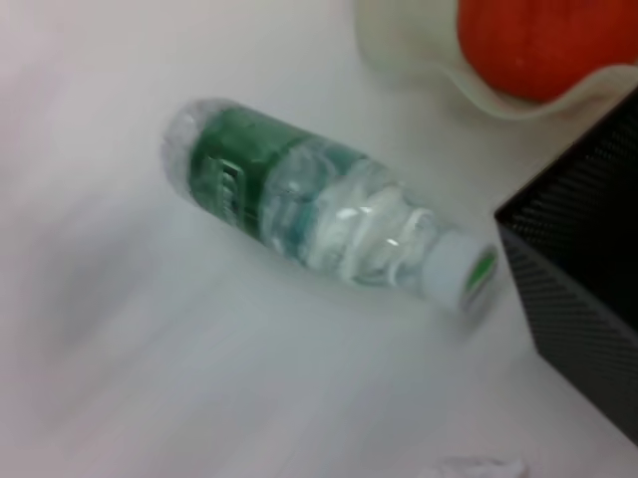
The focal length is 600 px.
The bottle: how wide? Reply in plain English. From the image, the width of the bottle is estimated at 5.7cm.
Given the bottle and the pen holder, return the one farther from the camera. Reply in plain English. Between the bottle and the pen holder, the object deeper in the scene is the bottle.
Along whichever side is longest, how long is the bottle? Reply in plain English. The real-world length of the bottle comes to approximately 17.9cm.
